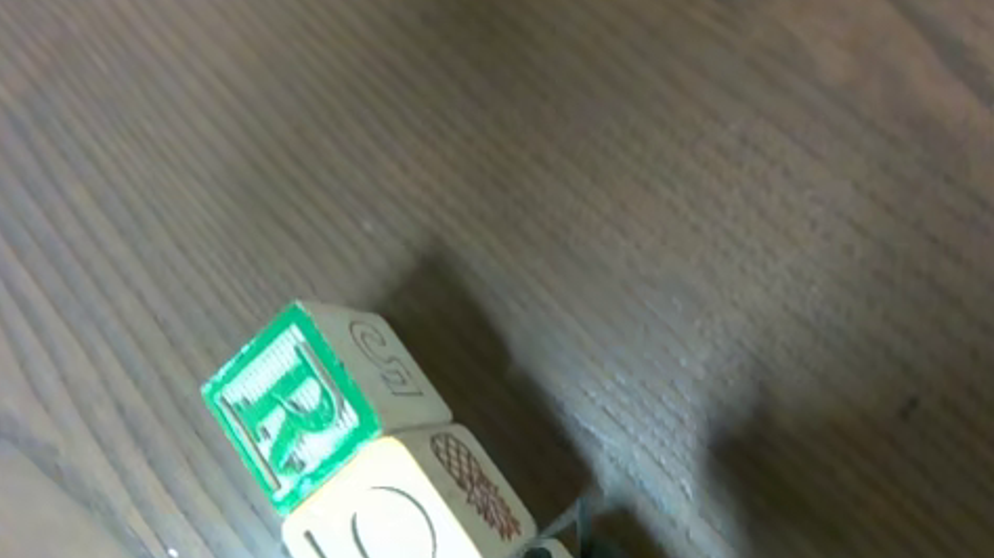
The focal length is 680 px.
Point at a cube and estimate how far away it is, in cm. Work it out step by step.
Pixel: (321, 389)
Edges: (238, 449), (401, 342)
Apparent size = sqrt((401 - 238)**2 + (449 - 342)**2) = 195 px
Real size ~ 3.8 cm
Depth = focal length * real size / apparent size = 680 * 3.8 / 195 = 13.3 cm
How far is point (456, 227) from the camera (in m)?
0.149
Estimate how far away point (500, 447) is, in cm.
14.4
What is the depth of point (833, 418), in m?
0.126
